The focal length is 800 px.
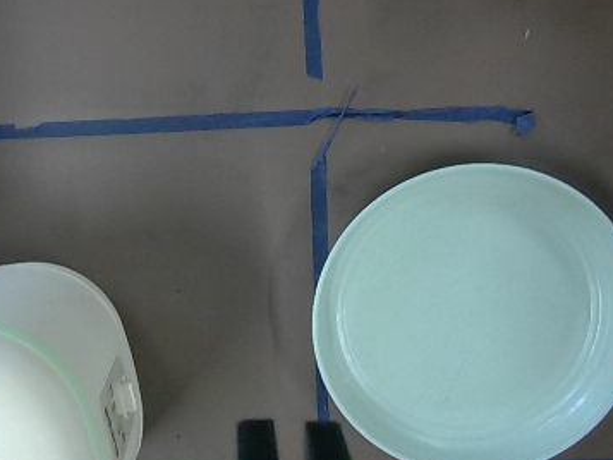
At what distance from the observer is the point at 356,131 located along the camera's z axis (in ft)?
1.611

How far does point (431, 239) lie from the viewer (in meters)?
0.496

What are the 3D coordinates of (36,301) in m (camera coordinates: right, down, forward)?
(-0.138, 0.037, 0.402)

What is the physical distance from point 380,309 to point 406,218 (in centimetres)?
5.9

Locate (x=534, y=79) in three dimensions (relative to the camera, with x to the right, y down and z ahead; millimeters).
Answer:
(136, -90, 489)

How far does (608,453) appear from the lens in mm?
542

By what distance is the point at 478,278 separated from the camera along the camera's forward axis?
0.505 m

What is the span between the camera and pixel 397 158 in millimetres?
496

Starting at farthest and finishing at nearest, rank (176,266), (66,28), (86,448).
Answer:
(176,266) → (66,28) → (86,448)

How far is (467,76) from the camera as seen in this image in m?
0.487

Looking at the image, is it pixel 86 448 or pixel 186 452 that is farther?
pixel 186 452

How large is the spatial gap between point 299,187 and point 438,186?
0.083 m

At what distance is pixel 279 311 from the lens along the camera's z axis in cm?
51.3

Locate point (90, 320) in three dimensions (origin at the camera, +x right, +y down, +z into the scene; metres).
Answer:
(-0.118, 0.050, 0.432)

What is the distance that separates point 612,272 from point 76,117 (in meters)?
0.338

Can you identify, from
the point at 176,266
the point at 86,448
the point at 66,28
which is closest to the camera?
the point at 86,448

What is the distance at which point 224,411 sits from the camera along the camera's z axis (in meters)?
0.526

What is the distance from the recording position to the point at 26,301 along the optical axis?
397 mm

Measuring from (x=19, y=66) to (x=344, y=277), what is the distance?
0.237m

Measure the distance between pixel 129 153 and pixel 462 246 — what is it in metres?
0.212

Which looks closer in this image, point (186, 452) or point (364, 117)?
point (364, 117)

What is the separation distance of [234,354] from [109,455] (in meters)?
0.147

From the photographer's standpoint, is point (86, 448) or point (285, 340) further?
point (285, 340)
